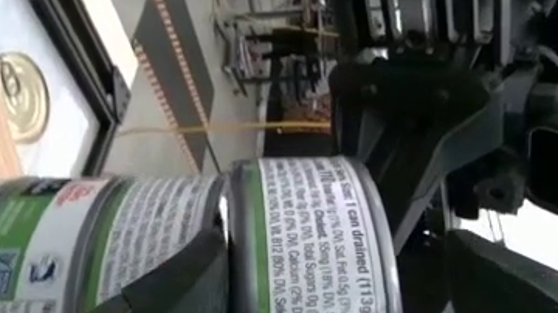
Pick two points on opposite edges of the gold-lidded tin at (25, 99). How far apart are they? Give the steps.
True span ~ 8.2 cm
Opposite edges: (10, 53), (38, 137)
Apparent span = sqrt((38 - 10)**2 + (137 - 53)**2) = 89 px
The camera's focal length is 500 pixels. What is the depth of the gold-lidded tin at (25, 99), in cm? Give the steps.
Depth = focal length * true span / apparent span = 500 * 8.2 / 89 = 46.1 cm
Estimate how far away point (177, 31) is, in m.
3.608
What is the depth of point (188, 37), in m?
3.837
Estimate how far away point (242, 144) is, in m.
5.428
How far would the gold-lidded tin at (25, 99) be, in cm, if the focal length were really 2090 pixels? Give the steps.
Depth = focal length * true span / apparent span = 2090 * 8.2 / 89 = 192.6 cm
